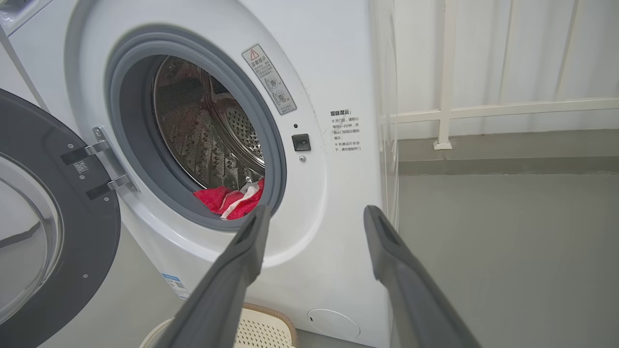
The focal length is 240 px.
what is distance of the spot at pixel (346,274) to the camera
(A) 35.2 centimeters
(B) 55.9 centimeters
(A) 35.2 centimeters

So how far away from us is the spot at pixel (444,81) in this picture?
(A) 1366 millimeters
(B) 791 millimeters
(B) 791 millimeters

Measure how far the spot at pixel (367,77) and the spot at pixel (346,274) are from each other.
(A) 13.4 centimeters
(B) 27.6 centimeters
(B) 27.6 centimeters

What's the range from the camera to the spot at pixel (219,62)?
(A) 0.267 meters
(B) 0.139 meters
(A) 0.267 meters

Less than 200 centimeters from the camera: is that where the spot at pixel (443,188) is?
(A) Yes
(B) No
(A) Yes

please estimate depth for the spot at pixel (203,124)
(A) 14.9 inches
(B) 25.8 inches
(B) 25.8 inches

